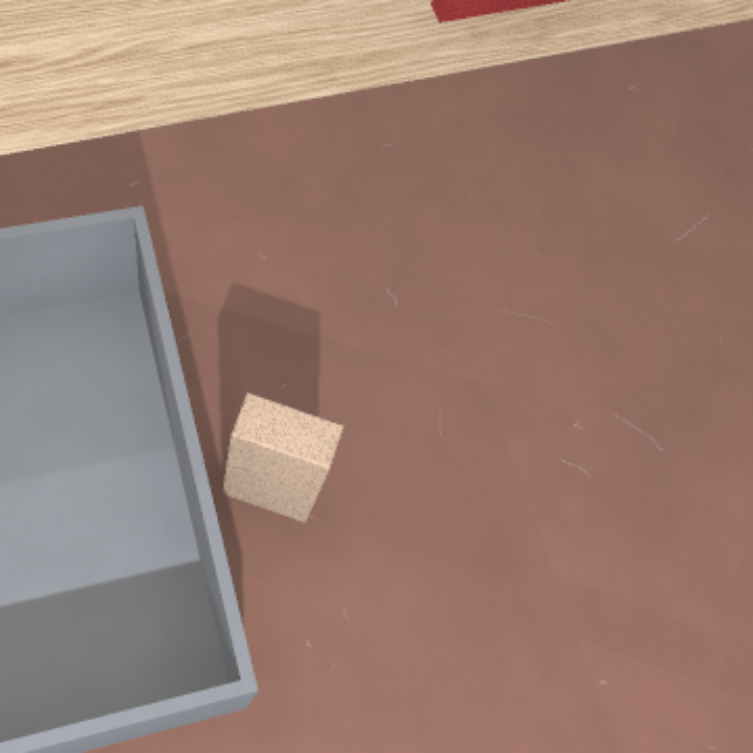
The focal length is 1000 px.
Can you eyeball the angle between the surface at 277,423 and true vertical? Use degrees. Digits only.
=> 90
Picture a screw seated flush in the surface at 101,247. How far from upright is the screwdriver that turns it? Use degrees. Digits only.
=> 90
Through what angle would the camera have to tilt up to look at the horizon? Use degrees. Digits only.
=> 64
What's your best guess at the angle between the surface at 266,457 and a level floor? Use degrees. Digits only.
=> 89
